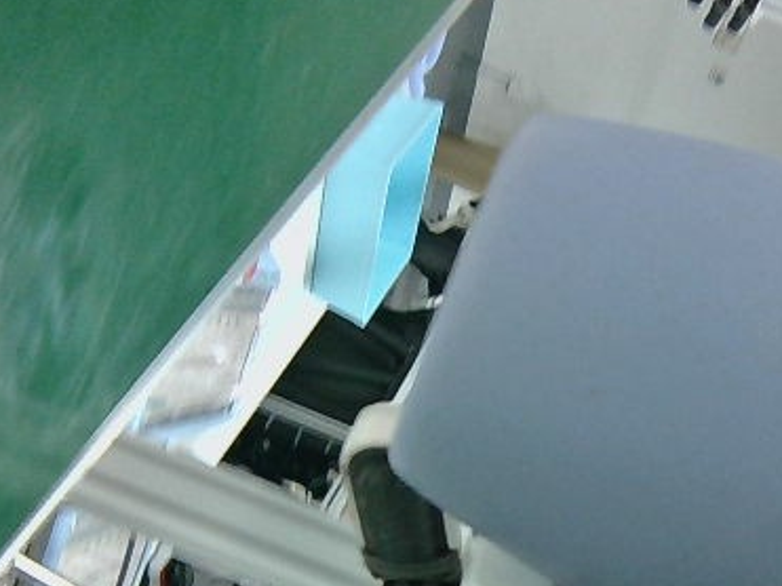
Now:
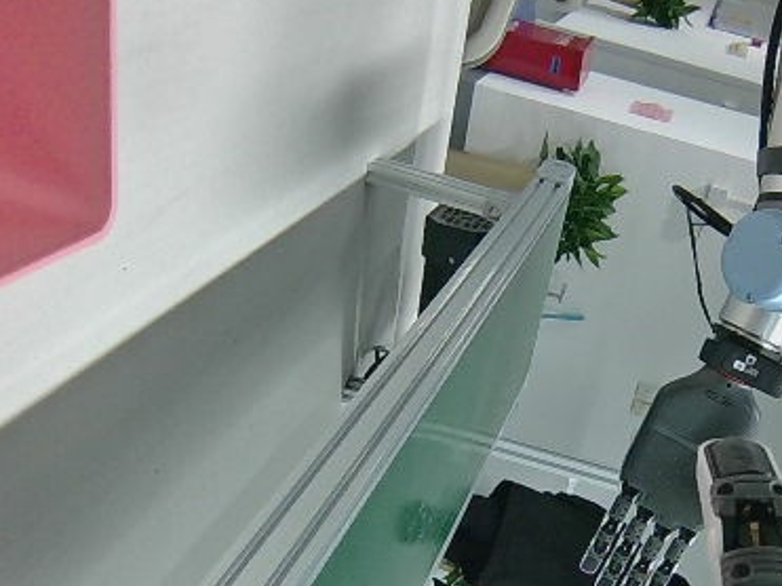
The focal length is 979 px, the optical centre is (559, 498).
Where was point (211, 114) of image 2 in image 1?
out of view
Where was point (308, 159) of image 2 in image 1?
out of view
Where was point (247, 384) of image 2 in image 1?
out of view
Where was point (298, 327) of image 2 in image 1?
out of view
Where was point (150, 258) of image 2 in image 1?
out of view
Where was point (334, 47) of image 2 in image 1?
out of view
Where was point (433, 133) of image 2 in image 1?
out of view
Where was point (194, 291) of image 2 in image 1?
out of view
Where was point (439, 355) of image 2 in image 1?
out of view
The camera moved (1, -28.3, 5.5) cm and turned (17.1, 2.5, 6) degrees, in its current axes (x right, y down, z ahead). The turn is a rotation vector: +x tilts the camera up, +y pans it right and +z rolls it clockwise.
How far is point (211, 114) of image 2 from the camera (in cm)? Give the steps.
Same point in image 1: out of view, so can't triangulate
Depth by eye ≈ 66.4 cm
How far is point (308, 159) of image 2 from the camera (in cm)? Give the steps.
Same point in image 1: out of view, so can't triangulate
Depth by eye ≈ 85.4 cm
